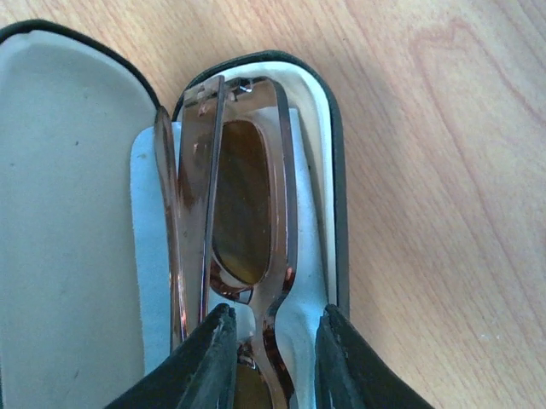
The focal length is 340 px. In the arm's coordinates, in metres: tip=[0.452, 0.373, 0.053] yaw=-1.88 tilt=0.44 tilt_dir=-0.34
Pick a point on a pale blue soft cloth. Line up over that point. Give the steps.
Pale blue soft cloth: at (300, 311)
Going straight down, the gripper lands at: (277, 316)
Offset right in the image ≈ 0.006 m
Offset up in the image ≈ 0.002 m
Image right, in the arm's axes = (cos(yaw), sin(yaw)) = (cos(-1.88), sin(-1.88)) = (-0.304, -0.953)
Image up, in the arm's axes = (-sin(yaw), cos(yaw)) = (0.953, -0.304)
Move = offset right × image right + offset up × image up = 0.006 × (-0.304, -0.953) + 0.002 × (0.953, -0.304) = (0.000, -0.006) m
Target = tip + move = (0.452, 0.373) + (0.000, -0.006) = (0.452, 0.367) m
Distance to move = √(0.000² + (-0.006)²) = 0.006 m
Lined up before moving (within 0.02 m)? 0.006 < 0.02, so yes
